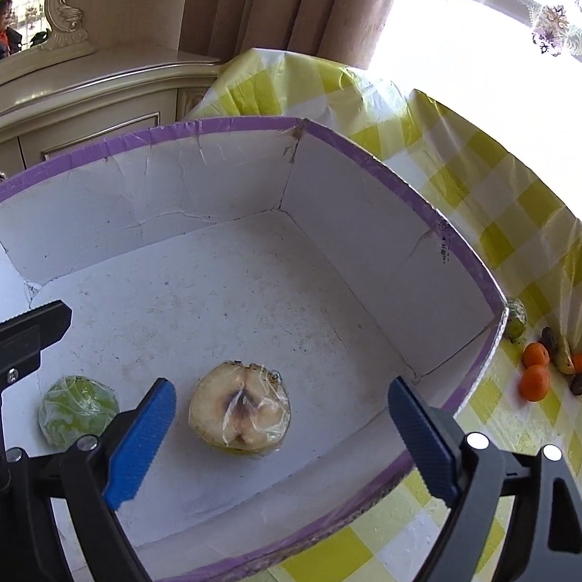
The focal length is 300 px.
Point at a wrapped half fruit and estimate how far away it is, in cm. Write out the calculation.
Position in the image: (240, 409)
Edge pixels: (192, 394), (290, 419)
Size in pixels = √((290 − 192)² + (419 − 394)²) = 101 px
True size ≈ 6.3 cm
Distance from the camera = focal length × true size / size in pixels = 300 × 6.3 / 101 = 18.7 cm
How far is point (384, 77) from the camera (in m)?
0.304
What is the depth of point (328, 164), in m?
0.252
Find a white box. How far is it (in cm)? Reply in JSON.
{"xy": [236, 284], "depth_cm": 26.3}
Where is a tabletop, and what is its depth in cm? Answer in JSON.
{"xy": [525, 236], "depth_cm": 32.6}
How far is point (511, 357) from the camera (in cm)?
29.2
